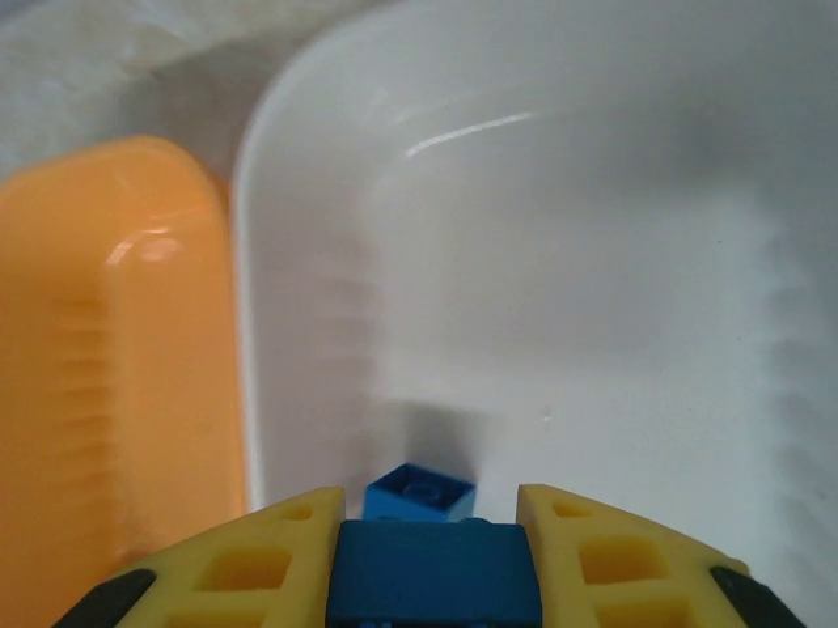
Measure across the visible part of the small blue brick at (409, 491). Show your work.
Physical span ≈ 3.9 cm
Opposite edges: (366, 491), (475, 493)
Span in the image = √((475 − 366)² + (493 − 491)²) = 109 px
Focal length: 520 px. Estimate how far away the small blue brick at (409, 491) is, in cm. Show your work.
Distance = focal length × physical span ÷ span in the image = 520 × 3.9 ÷ 109 = 18.6 cm
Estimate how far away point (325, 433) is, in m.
0.186
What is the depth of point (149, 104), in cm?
27.4
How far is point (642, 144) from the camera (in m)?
0.164
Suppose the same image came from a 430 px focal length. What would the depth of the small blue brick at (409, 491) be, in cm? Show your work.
Distance = focal length × physical span ÷ span in the image = 430 × 3.9 ÷ 109 = 15.4 cm
